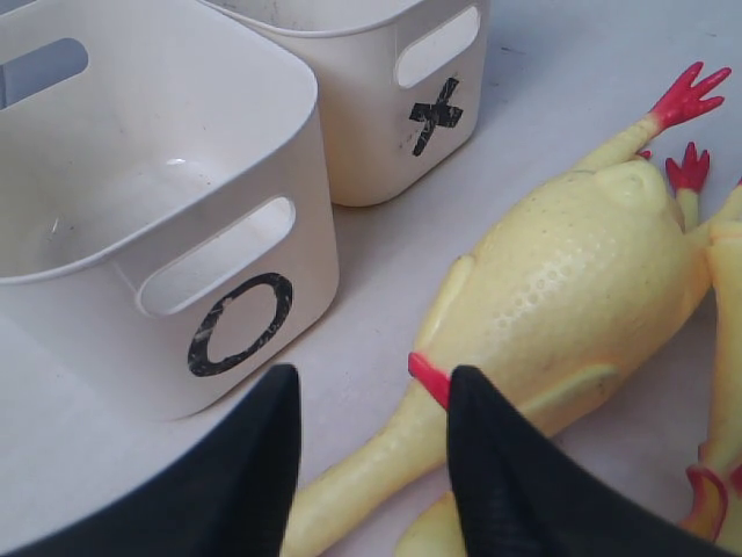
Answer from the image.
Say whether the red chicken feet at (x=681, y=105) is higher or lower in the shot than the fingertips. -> higher
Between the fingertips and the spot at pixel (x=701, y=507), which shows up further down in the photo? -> the spot at pixel (x=701, y=507)
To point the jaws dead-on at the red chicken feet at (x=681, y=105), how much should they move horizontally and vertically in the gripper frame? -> 15.9 centimetres right, then 3.9 centimetres up
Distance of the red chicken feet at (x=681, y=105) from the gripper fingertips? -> 26.3 centimetres
